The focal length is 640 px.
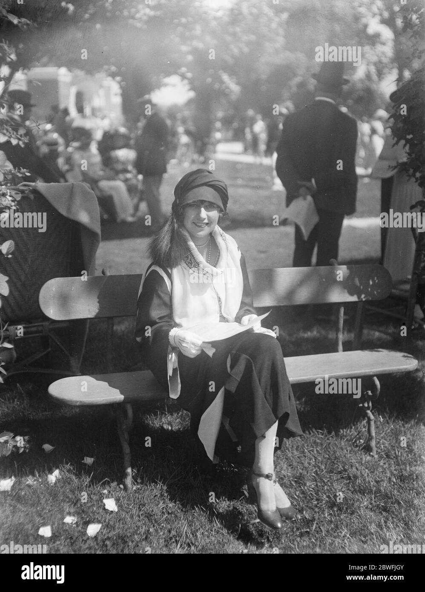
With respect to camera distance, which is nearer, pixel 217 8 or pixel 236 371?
pixel 236 371

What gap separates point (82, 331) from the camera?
404 cm

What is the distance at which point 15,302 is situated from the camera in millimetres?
3896

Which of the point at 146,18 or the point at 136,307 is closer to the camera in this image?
the point at 136,307

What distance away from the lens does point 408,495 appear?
3240 millimetres

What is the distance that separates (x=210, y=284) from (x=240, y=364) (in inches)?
22.8

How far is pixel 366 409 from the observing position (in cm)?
363

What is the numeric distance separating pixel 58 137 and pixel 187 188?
8.60 metres

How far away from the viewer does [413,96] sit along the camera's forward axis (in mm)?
3695

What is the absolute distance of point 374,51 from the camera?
5.52 m

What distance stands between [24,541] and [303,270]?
2145 mm

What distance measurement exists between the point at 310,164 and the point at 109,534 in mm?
3619

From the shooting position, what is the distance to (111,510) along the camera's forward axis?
310cm

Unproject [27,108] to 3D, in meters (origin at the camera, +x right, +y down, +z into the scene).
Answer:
(-1.44, -1.46, 5.02)

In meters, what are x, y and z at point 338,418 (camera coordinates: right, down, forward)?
(0.76, 0.74, 3.88)

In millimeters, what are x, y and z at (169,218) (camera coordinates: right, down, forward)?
(-223, -399, 3318)

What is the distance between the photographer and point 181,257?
3.27 m

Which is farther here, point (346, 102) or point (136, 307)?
point (346, 102)

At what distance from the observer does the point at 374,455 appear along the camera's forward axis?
11.7ft

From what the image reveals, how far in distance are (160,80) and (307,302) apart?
501 centimetres

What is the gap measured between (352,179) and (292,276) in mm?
2006
